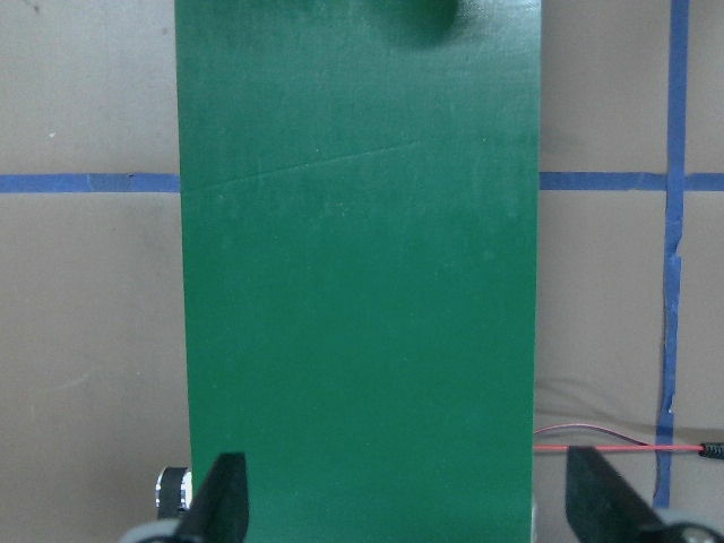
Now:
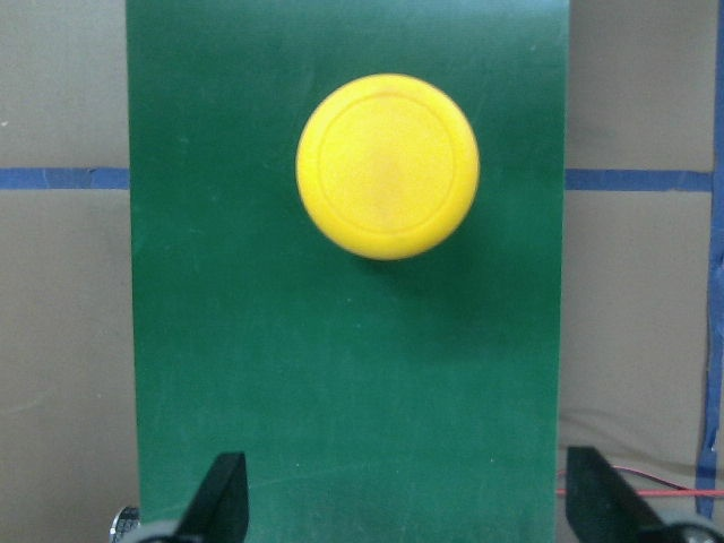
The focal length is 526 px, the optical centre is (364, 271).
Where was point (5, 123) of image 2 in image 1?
[52, 135]
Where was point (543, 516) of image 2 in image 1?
[522, 458]
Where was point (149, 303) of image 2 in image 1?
[197, 288]
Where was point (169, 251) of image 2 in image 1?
[213, 245]
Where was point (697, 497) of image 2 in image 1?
[657, 452]
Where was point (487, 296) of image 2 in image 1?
[475, 279]
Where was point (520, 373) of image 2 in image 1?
[503, 342]
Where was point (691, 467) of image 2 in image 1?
[652, 427]
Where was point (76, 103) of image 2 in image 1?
[116, 117]
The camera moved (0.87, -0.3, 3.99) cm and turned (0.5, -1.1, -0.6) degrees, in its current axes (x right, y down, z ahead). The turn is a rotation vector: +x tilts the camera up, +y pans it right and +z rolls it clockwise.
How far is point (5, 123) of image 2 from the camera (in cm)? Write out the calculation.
In image 1: (52, 135)
Lens distortion: small
Without the rotation = (52, 135) rotated by (-0.5, 1.1, 0.6) degrees = (68, 138)
Disparity in x = 68 - 5 = 63 px
Pixels from centre = 68 - 364 = -296 px
Depth = (focal length × move right - pixels from centre × move ahead) / disparity = (526 × 0.87 - (-296) × 3.99) / 63 = (457.62 - (-1181.04)) / 63 = 1638.66 / 63 = 26.0 cm
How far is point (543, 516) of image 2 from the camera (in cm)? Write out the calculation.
In image 1: (522, 458)
Lens distortion: small
Without the rotation = (522, 458) rotated by (-0.5, 1.1, 0.6) degrees = (532, 466)
Disparity in y = 466 - 516 = -50 px
Pixels from centre = 466 - 271 = 195 px
Depth = (focal length × move down - pixels from centre × move ahead) / disparity = (526 × (-0.3) - 195 × 3.99) / (-50) = (-157.8 - 778.05) / (-50) = -935.85 / (-50) = 18.7 cm
